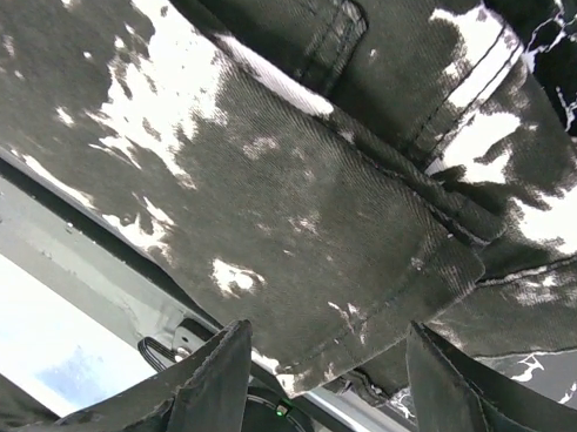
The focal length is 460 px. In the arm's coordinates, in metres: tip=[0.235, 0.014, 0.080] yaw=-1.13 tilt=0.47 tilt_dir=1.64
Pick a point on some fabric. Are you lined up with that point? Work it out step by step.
Fabric: pixel (342, 161)
Going straight down, the gripper lands at: (366, 270)
Gap right in the image ≈ -0.007 m
Gap up in the image ≈ 0.046 m
Image right, in the arm's axes = (cos(yaw), sin(yaw)) = (cos(-1.13), sin(-1.13)) = (0.427, -0.904)
Image up, in the arm's axes = (-sin(yaw), cos(yaw)) = (0.904, 0.427)
Move = gap right × image right + gap up × image up = -0.007 × (0.427, -0.904) + 0.046 × (0.904, 0.427) = (0.039, 0.026) m
Target = tip + move = (0.235, 0.014) + (0.039, 0.026) = (0.274, 0.040) m
Distance to move = √(0.039² + 0.026²) = 0.047 m
Lined up (within 0.02 m)? 0.047 ≥ 0.02, so no
